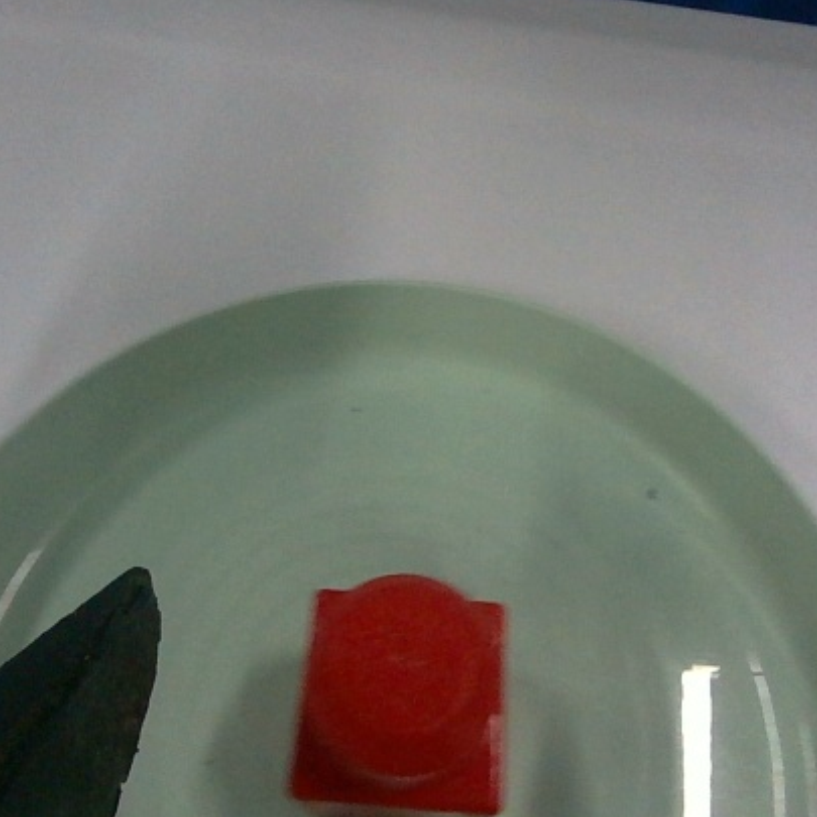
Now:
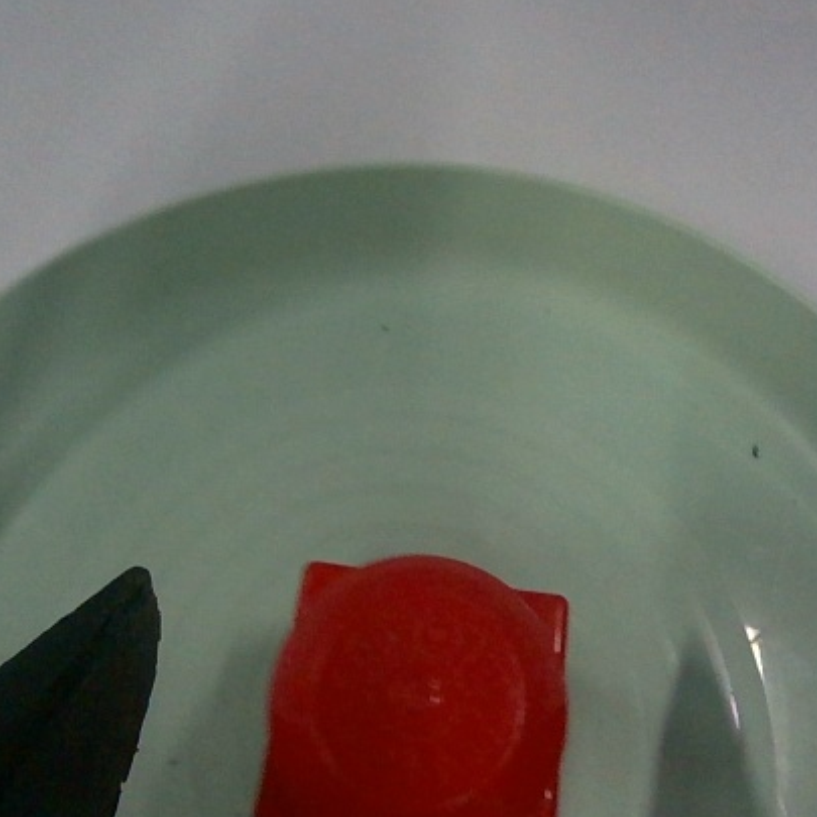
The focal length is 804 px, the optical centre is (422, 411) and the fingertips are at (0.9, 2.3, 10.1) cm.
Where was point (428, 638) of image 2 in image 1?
[407, 626]
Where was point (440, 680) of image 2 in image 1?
[416, 653]
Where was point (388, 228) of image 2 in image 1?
[347, 331]
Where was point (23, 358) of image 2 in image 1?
[64, 451]
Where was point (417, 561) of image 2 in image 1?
[396, 577]
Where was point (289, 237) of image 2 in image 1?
[270, 341]
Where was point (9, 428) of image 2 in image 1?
[55, 509]
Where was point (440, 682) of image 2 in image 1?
[416, 654]
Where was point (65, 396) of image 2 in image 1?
[98, 479]
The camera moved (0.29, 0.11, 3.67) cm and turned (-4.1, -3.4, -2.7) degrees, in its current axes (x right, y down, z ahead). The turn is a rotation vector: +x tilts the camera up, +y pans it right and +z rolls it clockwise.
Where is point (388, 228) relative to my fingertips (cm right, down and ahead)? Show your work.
Same point in image 1: (347, 331)
Lens distortion: small
With the camera's turn undone = (347, 331) rotated by (4.1, 3.4, 2.7) degrees = (400, 270)
Shift in y = 270 - 228 = 42 px
Pixels from centre = 270 - 411 = -141 px
Depth = (focal length * move down - pixels from centre * move ahead) / shift = (804 * 0.11 - (-141) * 3.67) / 42 = (88.44 - (-517.47)) / 42 = 605.91 / 42 = 14.4 cm
Right of the camera = (x - centre x) * depth / focal length = (388 - 422) * 14.4 / 804 = -0.6 cm
Down from the camera = (y - centre y) * depth / focal length = (228 - 411) * 14.4 / 804 = -3.3 cm
Offset = (right, down, depth) - fingertips = (-0.6, -3.3, 14.4) - (0.9, 2.3, 10.1) = (-1.5, -5.6, 4.3) cm
If I closed now, would that point be between the fingertips? no
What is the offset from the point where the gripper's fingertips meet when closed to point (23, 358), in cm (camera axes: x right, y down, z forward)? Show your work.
Same point in image 1: (64, 451)
Lens distortion: small
With the camera's turn undone = (64, 451) rotated by (4.1, 3.4, 2.7) degrees = (120, 378)
Shift in x = 120 - 23 = 97 px
Pixels from centre = 120 - 422 = -302 px
Depth = (focal length * move right - pixels from centre * move ahead) / shift = (804 * 0.29 - (-302) * 3.67) / 97 = (233.16 - (-1108.34)) / 97 = 1341.5 / 97 = 13.8 cm
Right of the camera = (x - centre x) * depth / focal length = (23 - 422) * 13.8 / 804 = -6.8 cm
Down from the camera = (y - centre y) * depth / focal length = (358 - 411) * 13.8 / 804 = -0.9 cm
Offset = (right, down, depth) - fingertips = (-6.8, -0.9, 13.8) - (0.9, 2.3, 10.1) = (-7.7, -3.2, 3.7) cm
If I closed now, would that point be between the fingertips? no
